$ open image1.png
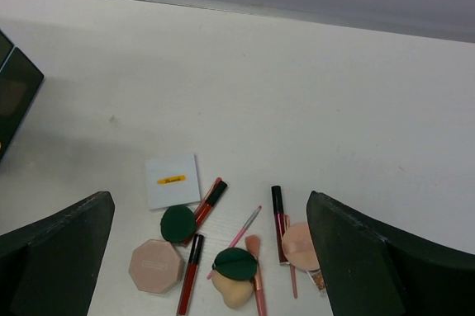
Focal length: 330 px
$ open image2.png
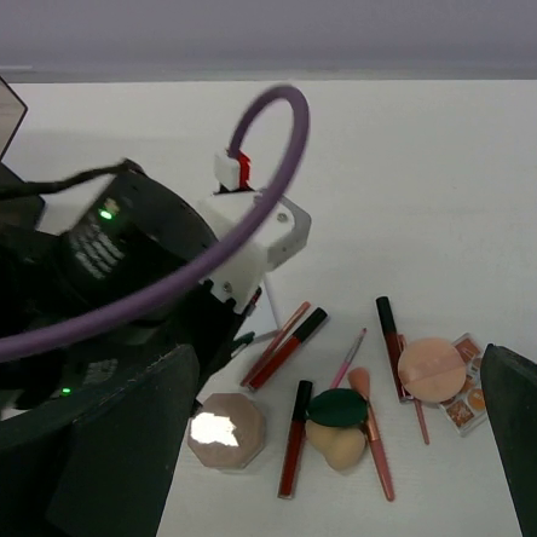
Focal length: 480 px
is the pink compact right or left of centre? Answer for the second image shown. right
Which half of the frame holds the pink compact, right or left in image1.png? left
